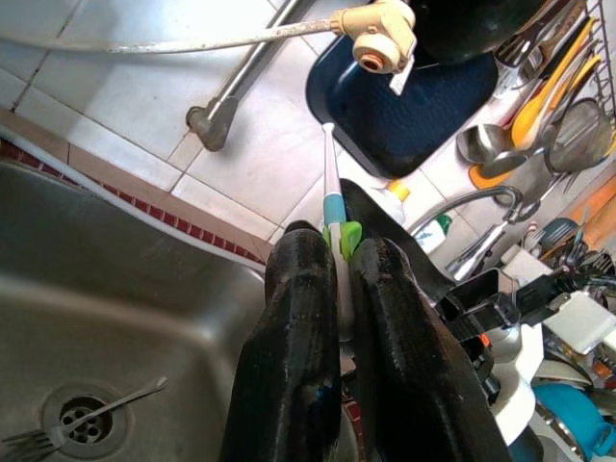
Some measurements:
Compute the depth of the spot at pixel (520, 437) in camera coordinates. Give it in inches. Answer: Maybe 6.3 inches.
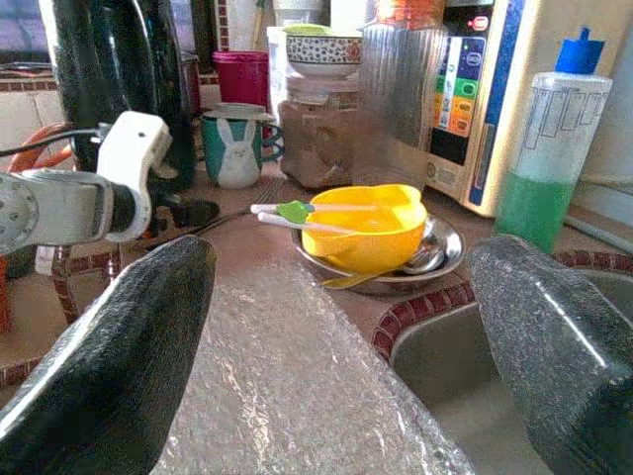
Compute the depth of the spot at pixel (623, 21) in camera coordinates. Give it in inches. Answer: Maybe 15.7 inches.
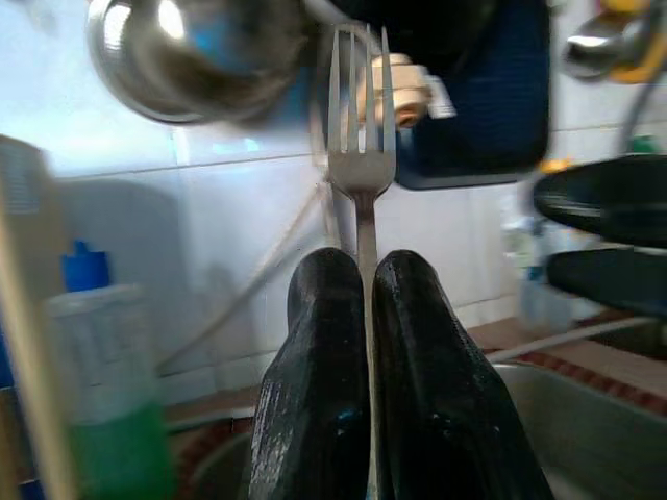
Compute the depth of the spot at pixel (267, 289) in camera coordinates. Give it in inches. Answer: Maybe 20.0 inches.
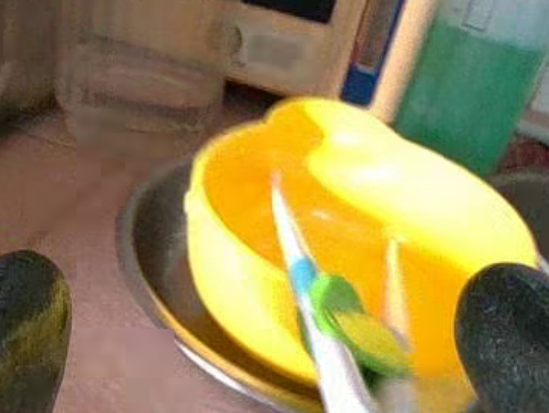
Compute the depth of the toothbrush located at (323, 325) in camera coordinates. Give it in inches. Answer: Maybe 4.9 inches.
